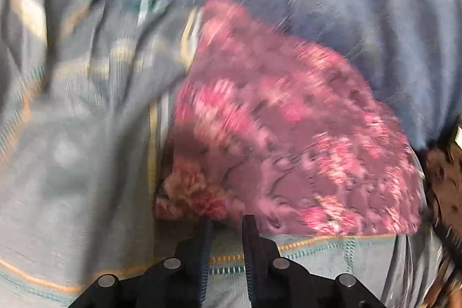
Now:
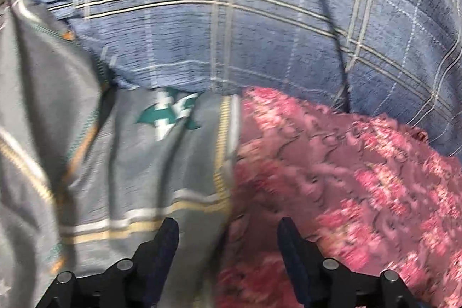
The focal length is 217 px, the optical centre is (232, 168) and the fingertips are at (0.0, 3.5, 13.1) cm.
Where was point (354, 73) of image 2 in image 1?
[297, 7]
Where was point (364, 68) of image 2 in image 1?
[305, 5]
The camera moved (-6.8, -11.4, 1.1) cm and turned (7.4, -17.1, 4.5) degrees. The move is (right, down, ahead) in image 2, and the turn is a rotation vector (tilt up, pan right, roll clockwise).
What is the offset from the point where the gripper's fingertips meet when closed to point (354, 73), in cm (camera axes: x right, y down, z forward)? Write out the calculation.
Match in image 1: (297, 7)
Lens distortion: too large to triangulate
Depth ≈ 20.3 cm
Right of the camera ≈ 14.1 cm
Down from the camera ≈ -10.9 cm
Offset = (right, down, depth) - fingertips = (14.1, -10.9, 20.3) - (0.0, 3.5, 13.1) = (14.1, -14.4, 7.2) cm
Between the fingers? no
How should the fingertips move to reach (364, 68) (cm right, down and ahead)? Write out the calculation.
Match in image 1: (305, 5)
Lens distortion: too large to triangulate
Depth ≈ 19.7 cm
Right of the camera ≈ 15.3 cm
Down from the camera ≈ -11.5 cm
Offset = (right, down, depth) - fingertips = (15.3, -11.5, 19.7) - (0.0, 3.5, 13.1) = (15.3, -15.0, 6.6) cm
Between the fingers? no
